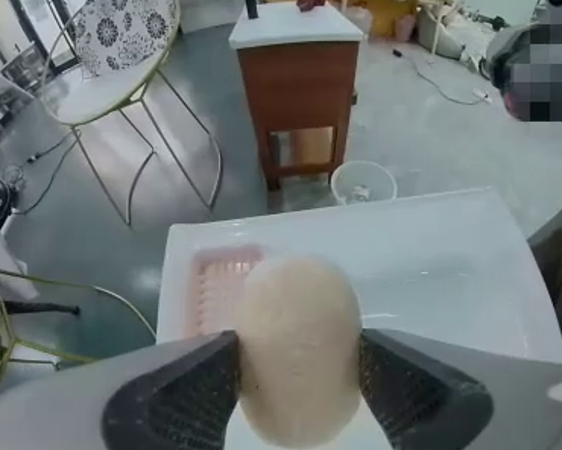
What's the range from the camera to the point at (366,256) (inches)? Approximately 8.4 in.
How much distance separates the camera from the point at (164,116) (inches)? Roughly 47.2 in.
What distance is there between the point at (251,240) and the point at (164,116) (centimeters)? Straight line: 134.5 cm.
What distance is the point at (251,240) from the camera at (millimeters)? Around 228 mm.
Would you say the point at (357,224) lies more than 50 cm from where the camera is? no
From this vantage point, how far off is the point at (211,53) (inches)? Its depth is about 66.0 in.
